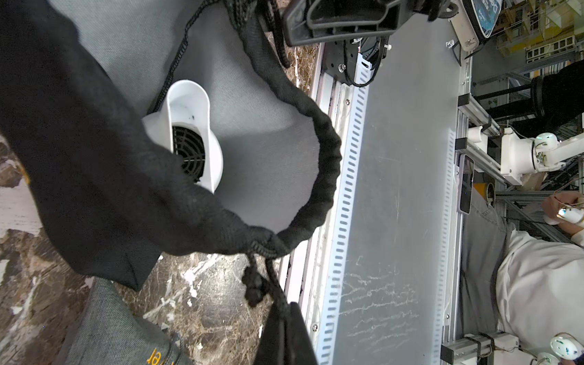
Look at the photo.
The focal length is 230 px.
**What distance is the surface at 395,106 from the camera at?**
19.8 inches.

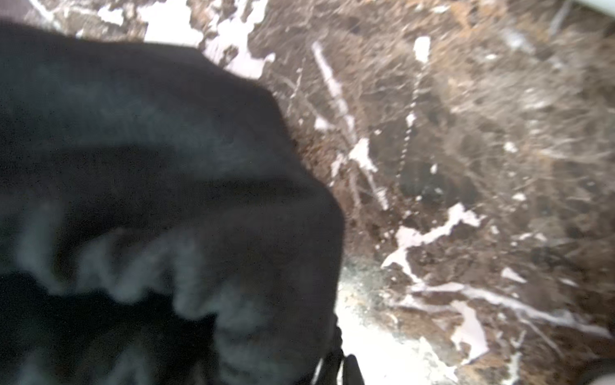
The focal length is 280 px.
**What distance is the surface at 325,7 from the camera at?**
6.3 inches.

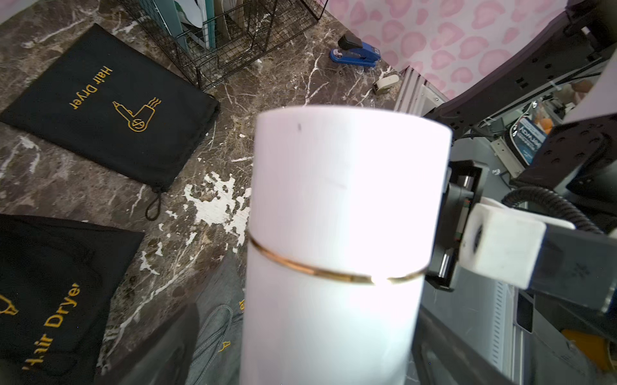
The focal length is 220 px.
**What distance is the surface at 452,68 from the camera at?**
26.0 inches.

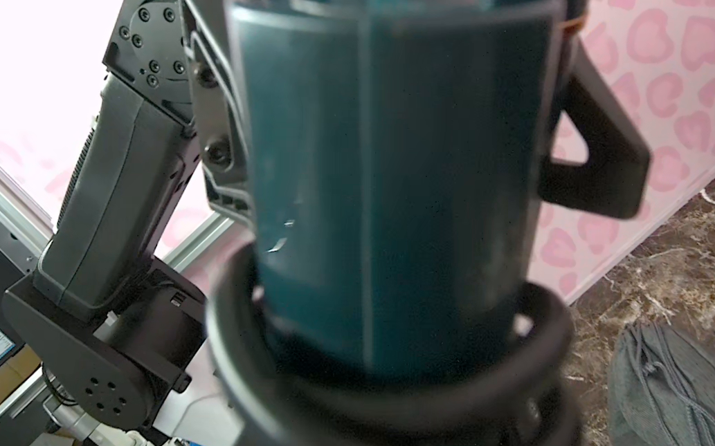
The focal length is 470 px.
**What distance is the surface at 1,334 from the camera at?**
29.5 inches.

